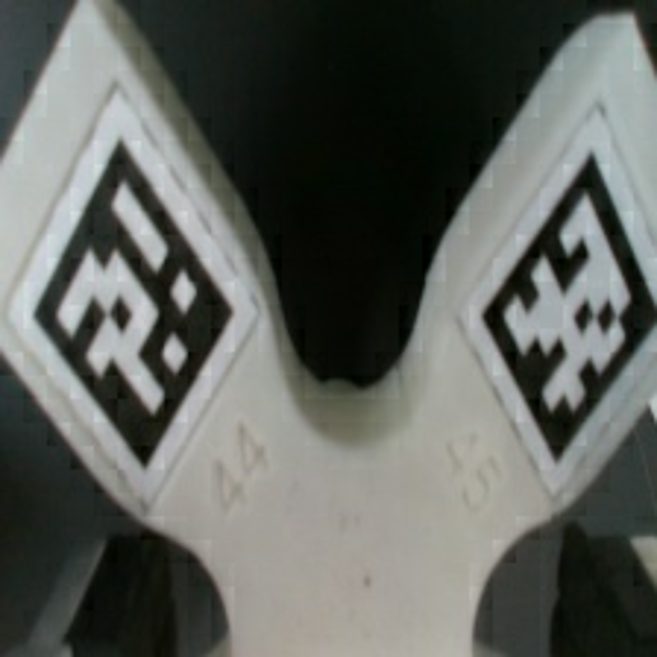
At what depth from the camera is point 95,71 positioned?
2.36 inches

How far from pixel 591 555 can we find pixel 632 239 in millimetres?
28

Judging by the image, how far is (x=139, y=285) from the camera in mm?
65

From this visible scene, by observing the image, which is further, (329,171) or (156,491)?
(329,171)

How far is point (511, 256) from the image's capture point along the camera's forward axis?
0.211 feet

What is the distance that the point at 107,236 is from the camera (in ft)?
0.208

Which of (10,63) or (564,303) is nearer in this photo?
(564,303)

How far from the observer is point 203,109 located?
0.098 meters

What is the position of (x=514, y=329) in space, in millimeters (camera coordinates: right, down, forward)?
(26, 1, 66)

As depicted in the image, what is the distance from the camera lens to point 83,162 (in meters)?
0.062

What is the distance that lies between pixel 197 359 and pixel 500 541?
4.9 centimetres

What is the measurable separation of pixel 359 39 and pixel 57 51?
57mm

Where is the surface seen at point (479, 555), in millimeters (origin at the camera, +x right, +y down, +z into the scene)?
(23, 21, 73)

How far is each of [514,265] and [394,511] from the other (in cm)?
2.7

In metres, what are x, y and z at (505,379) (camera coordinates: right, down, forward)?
(0.025, 0.005, 0.068)

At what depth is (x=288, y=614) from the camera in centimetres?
7.5

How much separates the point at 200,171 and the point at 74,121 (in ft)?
0.053

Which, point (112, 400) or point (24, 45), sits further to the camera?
point (24, 45)

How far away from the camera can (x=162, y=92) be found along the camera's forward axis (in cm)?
6.7

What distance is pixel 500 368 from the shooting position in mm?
67
